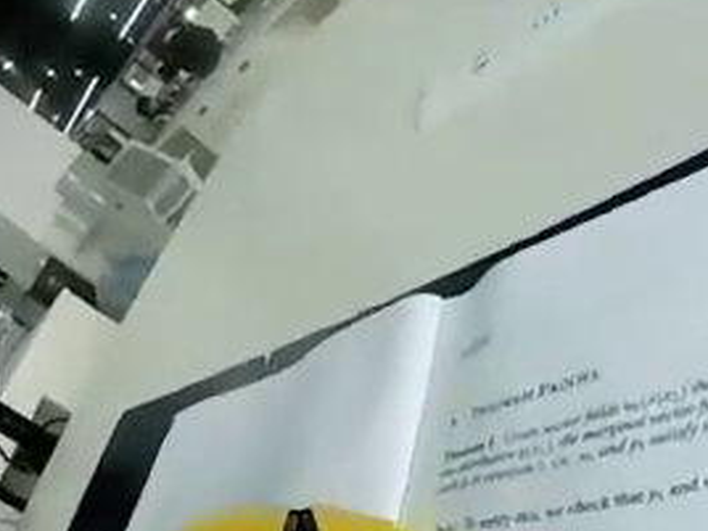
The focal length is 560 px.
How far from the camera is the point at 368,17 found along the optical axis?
1.909 ft

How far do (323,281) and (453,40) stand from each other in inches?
6.83

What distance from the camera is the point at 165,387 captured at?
32.3cm

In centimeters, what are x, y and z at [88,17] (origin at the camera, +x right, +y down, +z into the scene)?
(-240.2, -233.5, 439.2)

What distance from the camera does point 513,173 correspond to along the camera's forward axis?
18.2 cm

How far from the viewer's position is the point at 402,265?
201 mm

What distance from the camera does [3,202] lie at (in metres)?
3.63

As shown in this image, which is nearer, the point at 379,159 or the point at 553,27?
the point at 553,27

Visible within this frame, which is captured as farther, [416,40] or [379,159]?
[416,40]

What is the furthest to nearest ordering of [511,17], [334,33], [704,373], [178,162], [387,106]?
[178,162], [334,33], [387,106], [511,17], [704,373]

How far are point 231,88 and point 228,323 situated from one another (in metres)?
2.36

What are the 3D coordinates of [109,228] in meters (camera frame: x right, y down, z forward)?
(-1.680, -0.260, 3.595)

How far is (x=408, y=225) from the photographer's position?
0.22 metres

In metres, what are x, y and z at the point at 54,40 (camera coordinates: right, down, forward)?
(-2.721, -2.113, 4.333)

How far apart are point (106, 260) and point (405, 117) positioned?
405.8 cm

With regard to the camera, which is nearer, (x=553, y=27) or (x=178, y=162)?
(x=553, y=27)

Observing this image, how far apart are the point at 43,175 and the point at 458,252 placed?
4.52 meters

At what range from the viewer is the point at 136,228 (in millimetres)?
3469

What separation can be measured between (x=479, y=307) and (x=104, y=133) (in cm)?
491.7

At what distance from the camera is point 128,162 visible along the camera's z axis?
3085 mm

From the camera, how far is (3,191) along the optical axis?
12.002 ft

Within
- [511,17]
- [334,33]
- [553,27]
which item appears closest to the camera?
[553,27]

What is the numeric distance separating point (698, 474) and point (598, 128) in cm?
11.9
